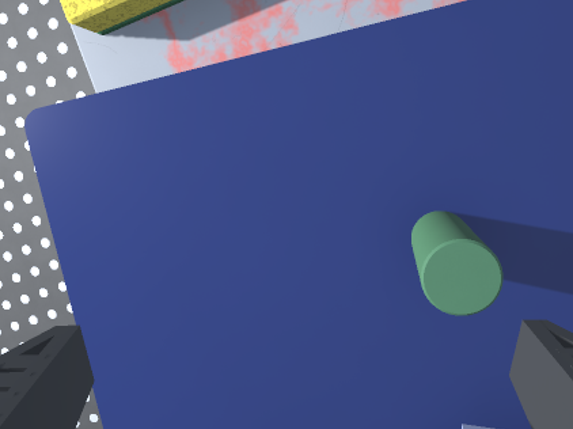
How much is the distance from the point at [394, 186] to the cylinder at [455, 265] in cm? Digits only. 8.8
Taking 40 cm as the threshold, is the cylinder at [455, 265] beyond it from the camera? No.
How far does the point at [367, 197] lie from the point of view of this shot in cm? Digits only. 27.0
